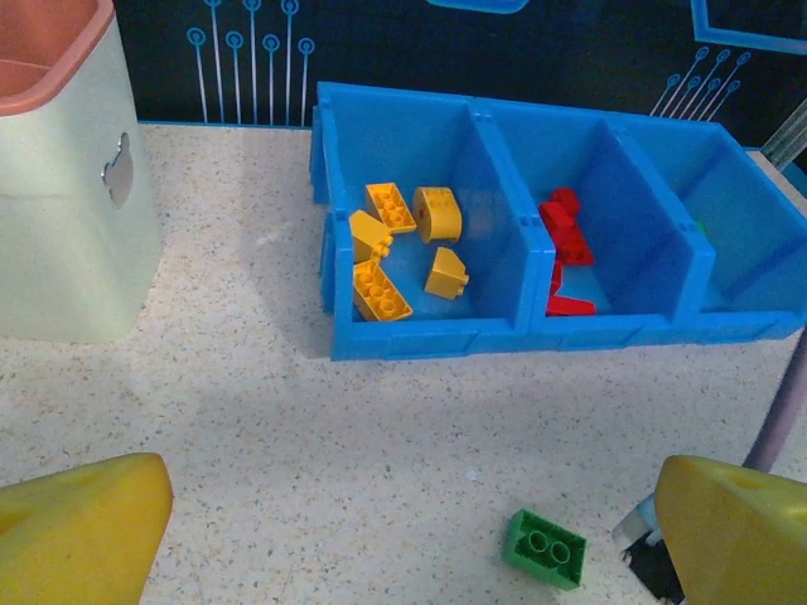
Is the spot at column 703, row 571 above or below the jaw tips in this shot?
below
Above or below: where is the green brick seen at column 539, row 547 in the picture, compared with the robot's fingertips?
below
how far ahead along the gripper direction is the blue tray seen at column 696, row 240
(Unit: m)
0.322 m
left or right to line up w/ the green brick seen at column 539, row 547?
right
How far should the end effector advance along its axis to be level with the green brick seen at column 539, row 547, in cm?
15.2 cm
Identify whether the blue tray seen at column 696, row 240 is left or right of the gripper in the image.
right
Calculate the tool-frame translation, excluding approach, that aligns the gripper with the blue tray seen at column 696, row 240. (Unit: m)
right: 0.237 m, then down: 0.066 m
